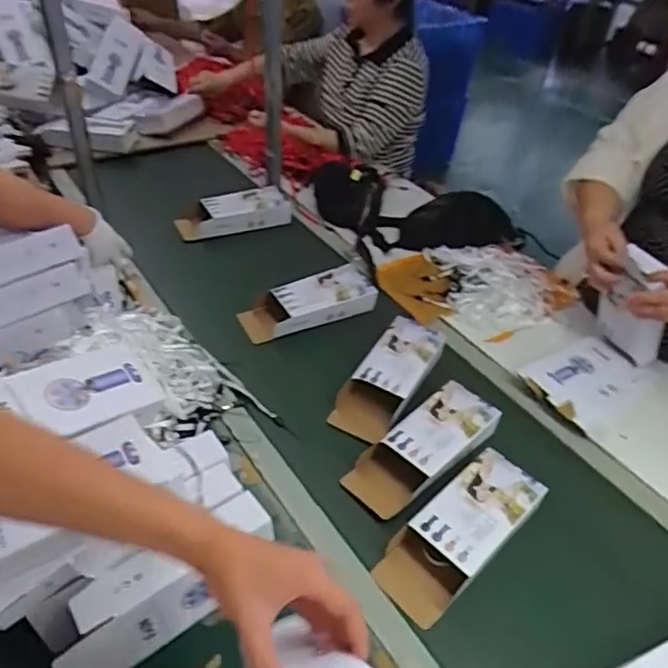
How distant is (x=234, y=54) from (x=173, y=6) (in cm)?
23.6

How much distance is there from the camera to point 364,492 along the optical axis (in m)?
0.805

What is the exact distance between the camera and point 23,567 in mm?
544

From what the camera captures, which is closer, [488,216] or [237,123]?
[488,216]

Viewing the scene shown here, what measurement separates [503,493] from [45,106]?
4.282ft

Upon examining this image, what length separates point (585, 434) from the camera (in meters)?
0.900

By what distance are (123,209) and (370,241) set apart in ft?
2.019

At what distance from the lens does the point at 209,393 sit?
35.47 inches

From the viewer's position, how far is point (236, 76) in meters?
1.668

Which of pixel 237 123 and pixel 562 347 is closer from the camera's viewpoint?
pixel 562 347

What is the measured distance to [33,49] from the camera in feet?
4.364

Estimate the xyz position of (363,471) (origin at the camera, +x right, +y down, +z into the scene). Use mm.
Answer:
(43, 198, 824)

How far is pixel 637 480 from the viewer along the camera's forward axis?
843 millimetres

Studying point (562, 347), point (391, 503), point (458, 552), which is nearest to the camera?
point (458, 552)

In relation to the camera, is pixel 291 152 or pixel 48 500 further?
pixel 291 152

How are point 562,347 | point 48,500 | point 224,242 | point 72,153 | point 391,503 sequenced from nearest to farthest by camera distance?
point 48,500 < point 391,503 < point 562,347 < point 72,153 < point 224,242

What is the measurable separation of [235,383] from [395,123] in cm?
98.6

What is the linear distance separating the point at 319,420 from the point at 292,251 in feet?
1.980

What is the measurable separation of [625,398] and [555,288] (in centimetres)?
32.4

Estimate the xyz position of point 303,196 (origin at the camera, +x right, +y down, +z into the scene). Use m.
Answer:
(-0.076, -0.343, 1.429)

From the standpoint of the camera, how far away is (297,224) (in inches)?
52.51

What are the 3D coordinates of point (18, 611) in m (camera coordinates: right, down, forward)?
(-0.308, 0.272, 0.560)

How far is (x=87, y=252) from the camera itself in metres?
0.940
